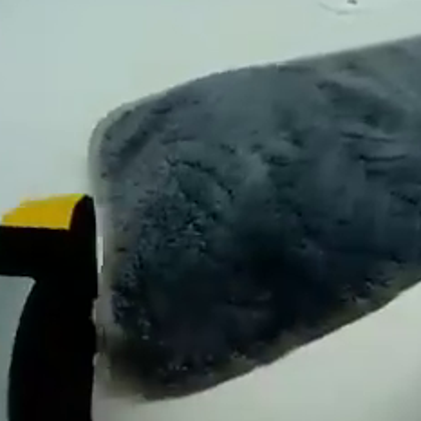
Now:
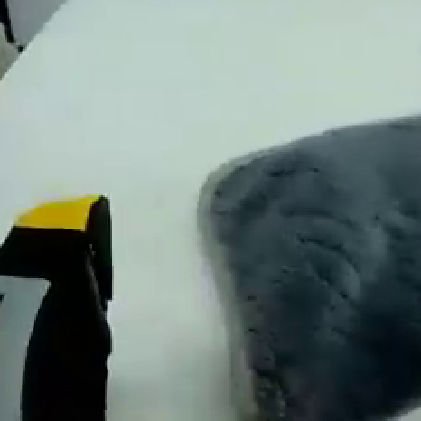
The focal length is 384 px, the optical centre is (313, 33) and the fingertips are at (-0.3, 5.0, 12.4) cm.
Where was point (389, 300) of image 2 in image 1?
[266, 223]
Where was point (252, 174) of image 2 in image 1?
[139, 116]
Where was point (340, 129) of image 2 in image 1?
[229, 71]
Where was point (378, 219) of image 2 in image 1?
[259, 147]
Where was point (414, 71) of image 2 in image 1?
[312, 22]
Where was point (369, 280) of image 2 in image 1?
[243, 202]
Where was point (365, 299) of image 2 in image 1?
[238, 219]
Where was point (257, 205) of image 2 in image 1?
[139, 141]
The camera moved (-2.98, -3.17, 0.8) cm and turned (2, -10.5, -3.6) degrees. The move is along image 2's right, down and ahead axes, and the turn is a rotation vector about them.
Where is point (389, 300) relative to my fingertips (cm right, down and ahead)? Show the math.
Match in image 1: (266, 223)
Lens distortion: too large to triangulate
Depth by eye ≈ 13.0 cm
Right of the camera ≈ 3.2 cm
Down from the camera ≈ 11.2 cm
From the fingertips = (right, down, depth) - fingertips = (3.2, 11.2, 13.0) - (-0.3, 5.0, 12.4) = (3.5, 6.2, 0.6) cm
Between the fingers? no
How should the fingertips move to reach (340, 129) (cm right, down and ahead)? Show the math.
Match in image 1: (229, 71)
Lens distortion: small
With the camera's turn undone = (229, 71) rotated by (-2, 10.5, 3.6) degrees = (298, 81)
Disparity in y = 81 - 129 = -48 px
Pixels from centre = 81 - 33 = 48 px
Depth = (focal length · move down - pixels from centre · move ahead) / disparity = (384 · (-3.17) - 48 · 0.8) / (-48) = (-1217.28 - 38.4) / (-48) = -1255.68 / (-48) = 26.2 cm
Right of the camera = (x - centre x) · depth / focal length = (340 - 313) · 26.2 / 384 = 1.8 cm
Down from the camera = (y - centre y) · depth / focal length = (129 - 33) · 26.2 / 384 = 6.5 cm
From the fingertips = (right, down, depth) - fingertips = (1.8, 6.5, 26.2) - (-0.3, 5.0, 12.4) = (2.1, 1.5, 13.8) cm
Between the fingers? no
